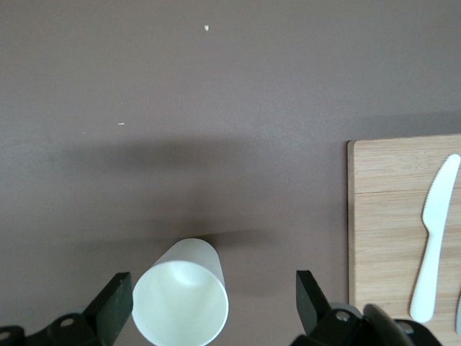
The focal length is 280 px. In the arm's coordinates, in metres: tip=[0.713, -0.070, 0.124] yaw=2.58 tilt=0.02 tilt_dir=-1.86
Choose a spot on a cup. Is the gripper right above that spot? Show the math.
Cup: at (180, 295)
Where the gripper would land: (221, 220)
Offset right in the picture ≈ -0.041 m
Offset up in the picture ≈ -0.072 m
Picture right, in the arm's axes = (cos(yaw), sin(yaw)) = (cos(2.58), sin(2.58)) = (-0.846, 0.533)
Picture up, in the arm's axes = (-sin(yaw), cos(yaw)) = (-0.533, -0.846)
Move = offset right · picture right + offset up · picture up = -0.041 · (-0.846, 0.533) + (-0.072) · (-0.533, -0.846) = (0.073, 0.039) m
New position = tip + move = (0.713, -0.070) + (0.073, 0.039) = (0.786, -0.031) m
Length of the move = √(0.073² + 0.039²) = 0.083 m
Lined up (within 0.02 m)? 0.083 ≥ 0.02, so no
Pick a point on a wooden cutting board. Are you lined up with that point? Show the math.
Wooden cutting board: at (391, 172)
Where the gripper would land: (221, 220)
Offset right in the picture ≈ 0.166 m
Offset up in the picture ≈ 0.049 m
Picture right, in the arm's axes = (cos(yaw), sin(yaw)) = (cos(2.58), sin(2.58)) = (-0.846, 0.533)
Picture up, in the arm's axes = (-sin(yaw), cos(yaw)) = (-0.533, -0.846)
Move = offset right · picture right + offset up · picture up = 0.166 · (-0.846, 0.533) + 0.049 · (-0.533, -0.846) = (-0.167, 0.047) m
New position = tip + move = (0.713, -0.070) + (-0.167, 0.047) = (0.546, -0.023) m
Length of the move = √((-0.167)² + 0.047²) = 0.173 m
Lined up (within 0.02 m)? 0.173 ≥ 0.02, so no
